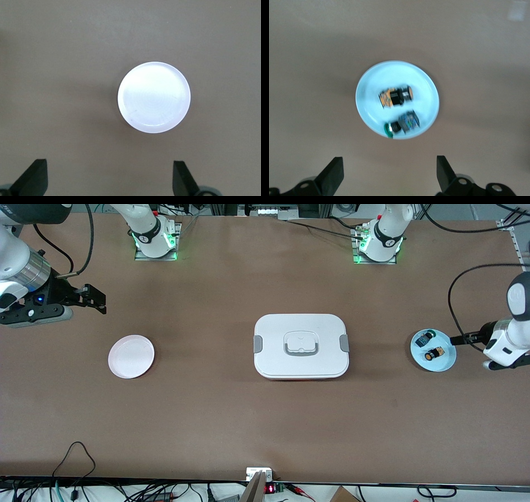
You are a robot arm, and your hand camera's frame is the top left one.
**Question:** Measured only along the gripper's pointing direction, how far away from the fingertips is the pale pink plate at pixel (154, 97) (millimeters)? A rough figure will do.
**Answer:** 393mm

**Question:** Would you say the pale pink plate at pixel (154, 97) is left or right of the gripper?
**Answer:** Right

